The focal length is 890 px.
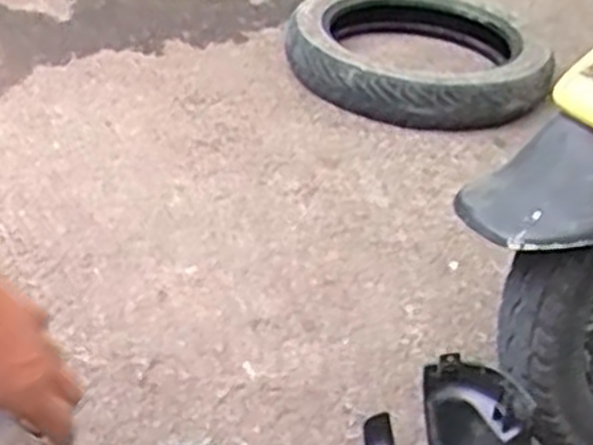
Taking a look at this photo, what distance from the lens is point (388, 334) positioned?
821 millimetres

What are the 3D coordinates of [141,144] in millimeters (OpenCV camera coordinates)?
(-180, -91, 1033)

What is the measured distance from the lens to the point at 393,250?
92.1cm

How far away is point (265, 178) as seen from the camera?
1002 millimetres

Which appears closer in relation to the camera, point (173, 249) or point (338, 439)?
point (338, 439)

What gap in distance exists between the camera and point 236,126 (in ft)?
3.581

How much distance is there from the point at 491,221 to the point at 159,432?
0.991 ft

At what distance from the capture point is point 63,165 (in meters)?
0.977

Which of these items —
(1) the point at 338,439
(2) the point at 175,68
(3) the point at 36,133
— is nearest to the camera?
(1) the point at 338,439

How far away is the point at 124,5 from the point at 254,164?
0.444 m

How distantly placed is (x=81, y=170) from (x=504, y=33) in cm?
60.9

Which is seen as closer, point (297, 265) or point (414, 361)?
point (414, 361)

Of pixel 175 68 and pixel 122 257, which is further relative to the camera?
pixel 175 68

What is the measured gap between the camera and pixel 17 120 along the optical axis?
104.6cm

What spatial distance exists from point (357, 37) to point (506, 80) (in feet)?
0.974

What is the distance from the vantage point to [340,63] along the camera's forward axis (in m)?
1.103

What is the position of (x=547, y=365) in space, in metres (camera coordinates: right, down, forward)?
(0.165, 0.095, 0.593)

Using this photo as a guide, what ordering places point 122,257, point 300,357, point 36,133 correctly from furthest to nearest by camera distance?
1. point 36,133
2. point 122,257
3. point 300,357

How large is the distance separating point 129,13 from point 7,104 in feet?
1.012

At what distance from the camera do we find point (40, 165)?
974 millimetres

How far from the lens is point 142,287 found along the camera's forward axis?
2.738 ft

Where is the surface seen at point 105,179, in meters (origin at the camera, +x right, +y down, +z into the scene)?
(-0.207, -0.046, 0.963)

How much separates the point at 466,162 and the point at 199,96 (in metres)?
0.336
